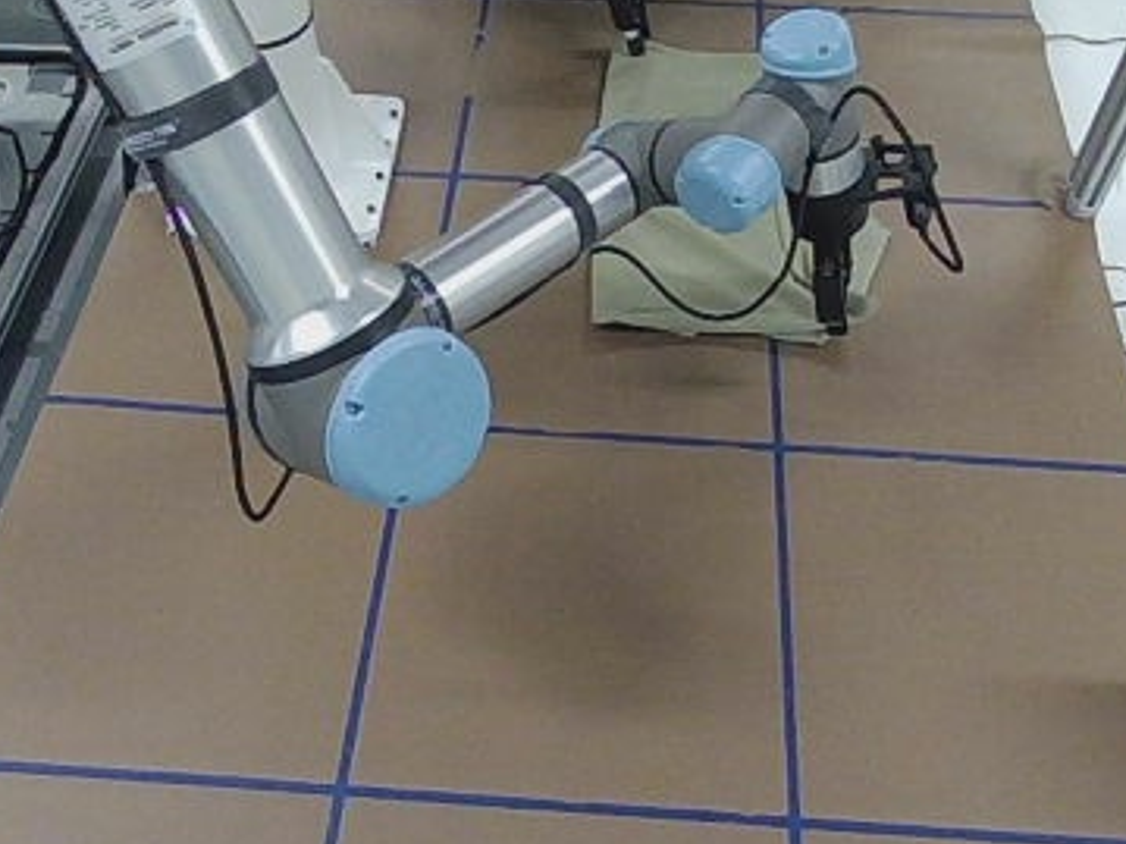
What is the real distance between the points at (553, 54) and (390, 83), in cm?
23.3
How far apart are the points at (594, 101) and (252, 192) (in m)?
0.983
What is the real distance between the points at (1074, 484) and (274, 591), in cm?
82.3
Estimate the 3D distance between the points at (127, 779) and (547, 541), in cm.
44.3
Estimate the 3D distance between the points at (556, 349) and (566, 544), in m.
0.255
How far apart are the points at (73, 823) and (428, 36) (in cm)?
114.2
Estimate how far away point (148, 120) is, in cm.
64.2
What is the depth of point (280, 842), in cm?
99.5
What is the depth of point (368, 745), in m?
1.044
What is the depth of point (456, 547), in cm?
116.0
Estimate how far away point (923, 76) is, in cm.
159.5
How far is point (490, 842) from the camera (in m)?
0.993
